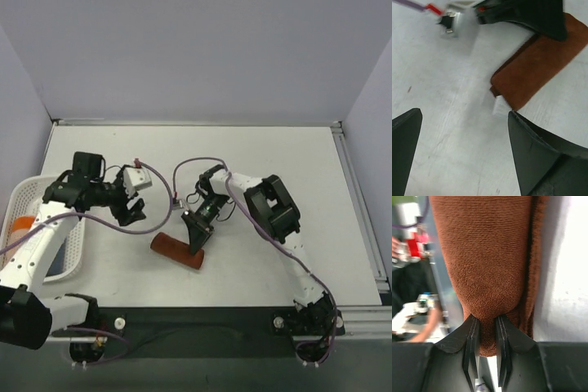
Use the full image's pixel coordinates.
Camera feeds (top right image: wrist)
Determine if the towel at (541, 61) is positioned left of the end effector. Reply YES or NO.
NO
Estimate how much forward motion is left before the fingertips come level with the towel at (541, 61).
Looking down the gripper's axis, the fingertips are behind the towel at (541, 61) by 128mm.
